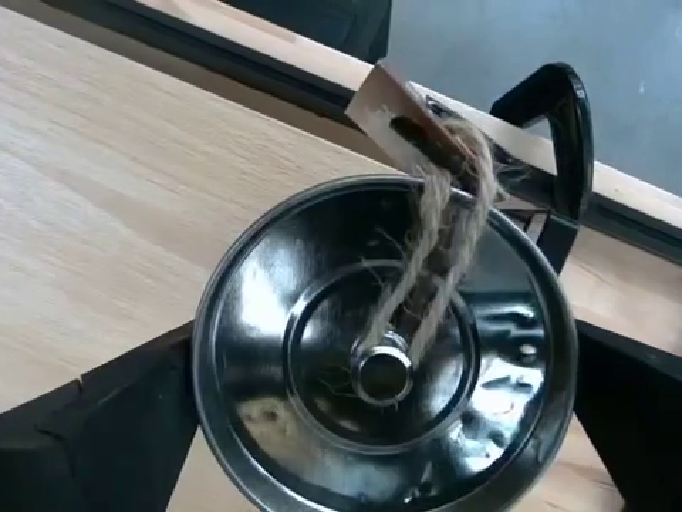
Work out how far the spot at pixel <240, 297> is from the camera's viewpoint. Report lengths in centimeters. No need to be exact. Don't use digits.
Nine centimetres.
Camera-to-squat silver cup holder at <382, 354> range? Report lengths in centimeters. No need to be exact. Don't use digits.
Nine centimetres.
How much farther off is the spot at pixel <368, 26> than the spot at pixel <171, 336>? Report lengths in centimeters. No need to be exact. Don't use digits.
Fifty-four centimetres.
i need the depth for the spot at pixel <326, 167>
Report lengths in centimeters. No need to be exact. Don't use digits.
Eighteen centimetres.
Which has the larger depth value, the spot at pixel <594, 334> or the spot at pixel <205, 238>?
The spot at pixel <205, 238>.
Find the distance between the spot at pixel <398, 336> and the camera. Report lengths in centimeters. No need to be exact. Don't use digits.
Nine centimetres.
